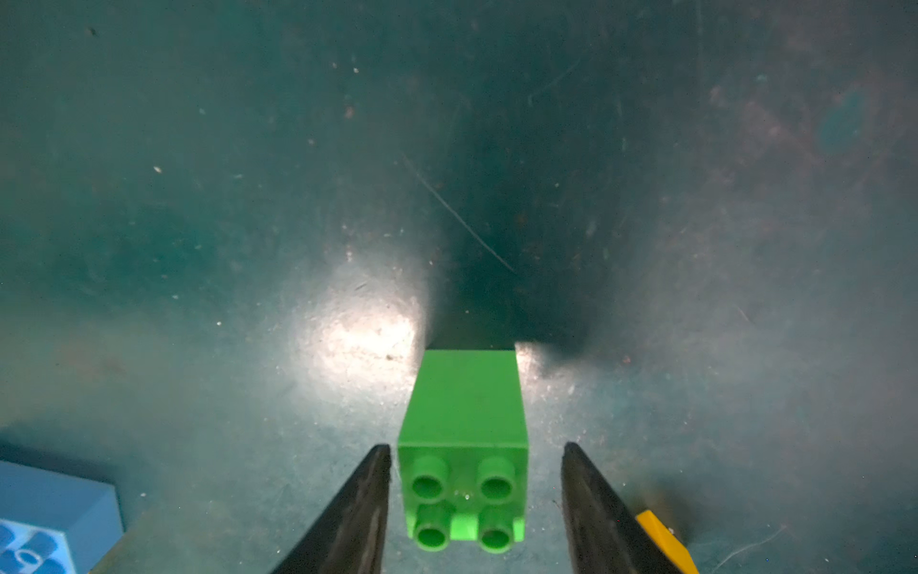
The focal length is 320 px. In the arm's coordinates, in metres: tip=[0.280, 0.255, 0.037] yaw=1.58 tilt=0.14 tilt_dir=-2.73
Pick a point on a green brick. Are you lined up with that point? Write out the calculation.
Green brick: pixel (464, 441)
Going straight down, the gripper lands at: (468, 465)
Error right in the image ~ -0.001 m
Error up in the image ~ 0.019 m
Image right, in the arm's axes = (cos(yaw), sin(yaw)) = (cos(1.58), sin(1.58)) = (-0.009, 1.000)
Image up, in the arm's axes = (-sin(yaw), cos(yaw)) = (-1.000, -0.009)
Move = error right * image right + error up * image up = -0.001 * (-0.009, 1.000) + 0.019 * (-1.000, -0.009) = (-0.019, -0.001) m
Goal = tip + move = (0.280, 0.255) + (-0.019, -0.001) = (0.261, 0.254) m
Length of the move = sqrt((-0.019)**2 + (-0.001)**2) = 0.019 m
Lined up (within 0.02 m)? 0.019 < 0.02, so yes
